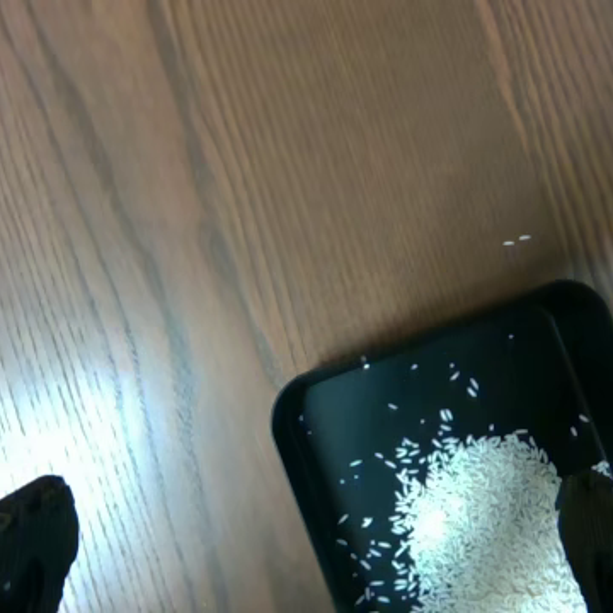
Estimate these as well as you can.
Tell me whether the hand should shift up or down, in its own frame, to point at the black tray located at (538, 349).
down
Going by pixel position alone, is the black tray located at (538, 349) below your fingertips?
no
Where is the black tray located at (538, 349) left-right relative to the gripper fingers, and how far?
131 mm to the right
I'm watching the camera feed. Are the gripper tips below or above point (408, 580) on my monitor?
above
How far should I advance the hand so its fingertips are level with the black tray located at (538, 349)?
~207 mm
